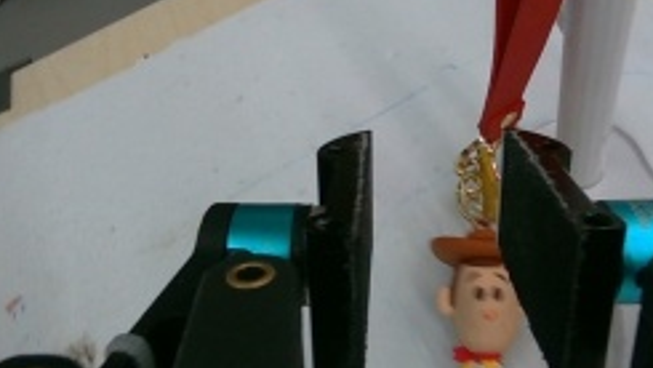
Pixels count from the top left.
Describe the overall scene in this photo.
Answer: Two black gripper jaws with bright blue parts reach over a pale, slightly marked surface. Near the right jaw, a small cowboy-like figure in a brown hat hangs from a gold chain and a red strap. A white post stands behind the right jaw, and a light wooden edge shows at the upper left.
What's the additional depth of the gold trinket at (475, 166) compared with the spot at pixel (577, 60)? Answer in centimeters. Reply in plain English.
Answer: That's about 6.1 centimetres.
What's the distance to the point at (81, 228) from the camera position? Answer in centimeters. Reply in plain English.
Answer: The point at (81, 228) sits about 30.8 centimetres away.
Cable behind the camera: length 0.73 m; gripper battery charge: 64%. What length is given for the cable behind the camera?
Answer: 0.73 m
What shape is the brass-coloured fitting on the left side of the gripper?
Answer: A round ring
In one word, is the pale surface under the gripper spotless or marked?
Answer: Marked
